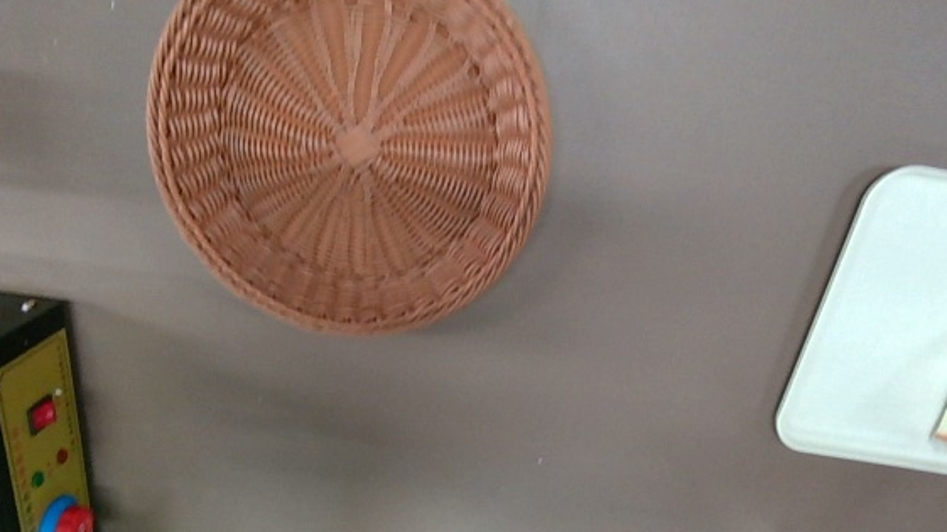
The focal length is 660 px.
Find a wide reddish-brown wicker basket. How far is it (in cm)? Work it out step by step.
Position in the image: (351, 130)
Edge pixels: (149, 129), (551, 129)
Apparent size = 551 - 149 = 402 px
True size ≈ 29.2 cm
Distance = focal length · true size / apparent size = 660 · 29.2 / 402 = 47.9 cm
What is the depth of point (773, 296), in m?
0.56
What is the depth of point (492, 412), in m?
0.62
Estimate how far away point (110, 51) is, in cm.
50.9
